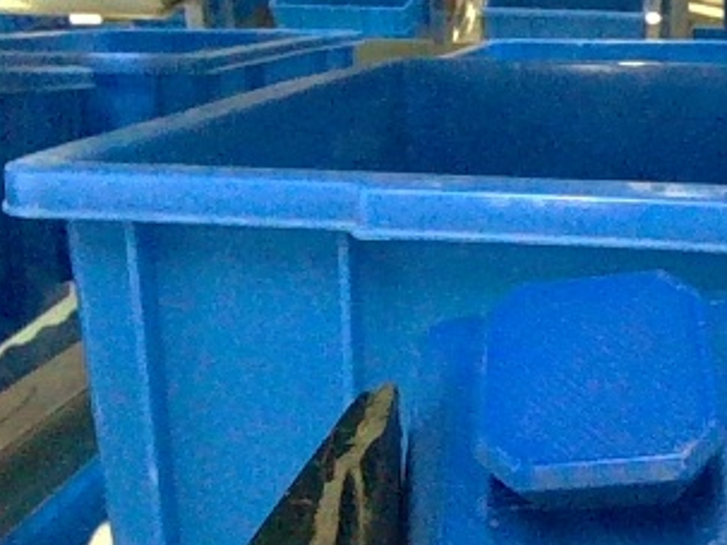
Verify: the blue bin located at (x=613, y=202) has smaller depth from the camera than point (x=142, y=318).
Yes.

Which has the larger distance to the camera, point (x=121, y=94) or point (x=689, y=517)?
Point (x=121, y=94).

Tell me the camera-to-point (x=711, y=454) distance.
68 mm.

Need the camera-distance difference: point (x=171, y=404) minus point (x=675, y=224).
73 mm.

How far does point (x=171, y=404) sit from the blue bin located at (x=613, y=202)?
156 mm.

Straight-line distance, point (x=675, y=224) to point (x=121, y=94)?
565 mm.

